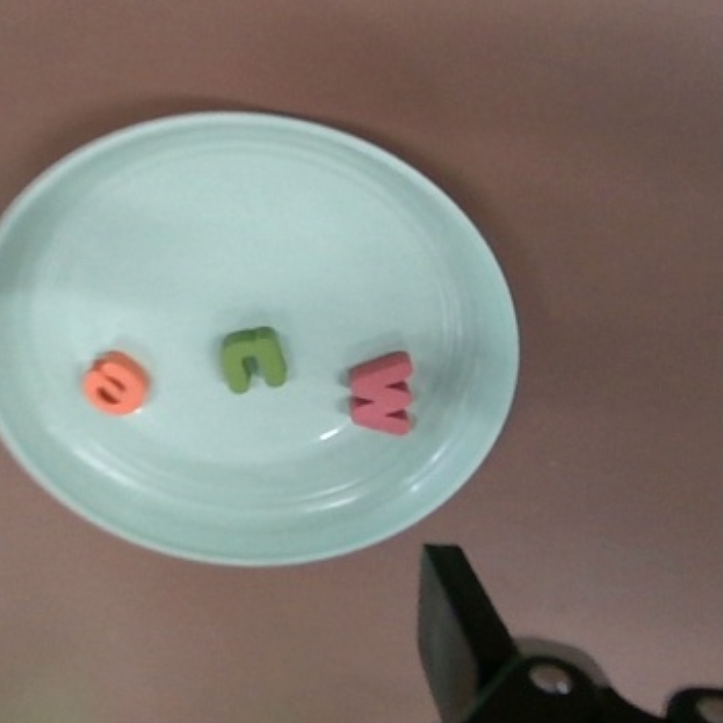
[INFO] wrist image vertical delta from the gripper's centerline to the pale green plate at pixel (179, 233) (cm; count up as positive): 5.9
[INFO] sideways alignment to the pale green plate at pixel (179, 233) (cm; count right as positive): -1.2
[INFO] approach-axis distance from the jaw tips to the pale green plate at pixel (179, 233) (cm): 13.1
